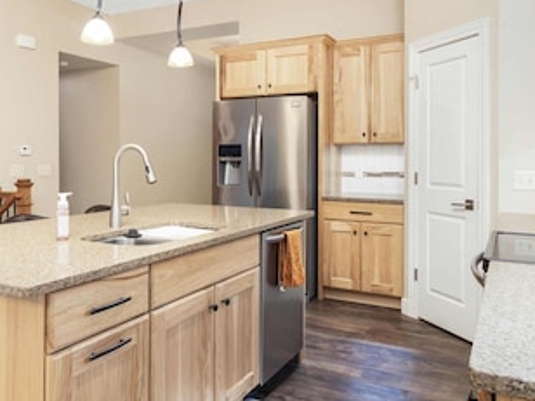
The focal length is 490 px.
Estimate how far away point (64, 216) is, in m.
2.04
